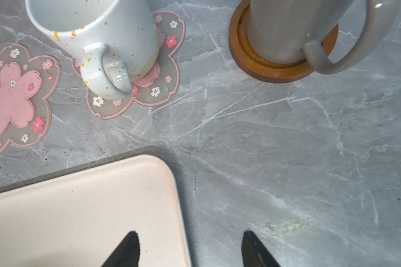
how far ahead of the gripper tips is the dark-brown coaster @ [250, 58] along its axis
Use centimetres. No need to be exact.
Approx. 15 cm.

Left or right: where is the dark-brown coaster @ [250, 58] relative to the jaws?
Right, judging by the image.

